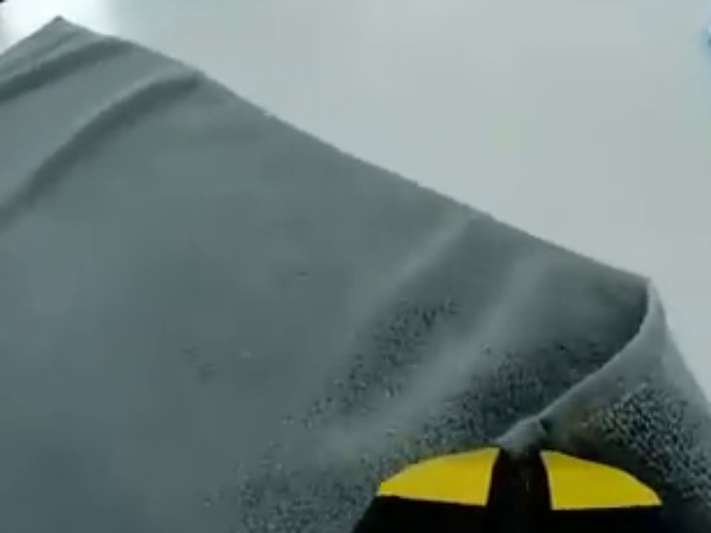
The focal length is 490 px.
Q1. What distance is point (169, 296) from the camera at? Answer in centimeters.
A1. Maybe 16.9 centimeters.

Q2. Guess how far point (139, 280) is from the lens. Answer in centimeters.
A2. The camera is 17.5 centimeters from point (139, 280).

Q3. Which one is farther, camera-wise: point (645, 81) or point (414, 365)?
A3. I think point (645, 81).

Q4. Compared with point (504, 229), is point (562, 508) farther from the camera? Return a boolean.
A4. false

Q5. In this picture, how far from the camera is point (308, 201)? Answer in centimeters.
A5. Looks like 19.2 centimeters.

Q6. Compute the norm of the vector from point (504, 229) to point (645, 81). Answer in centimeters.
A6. Roughly 16.8 centimeters in a straight line.

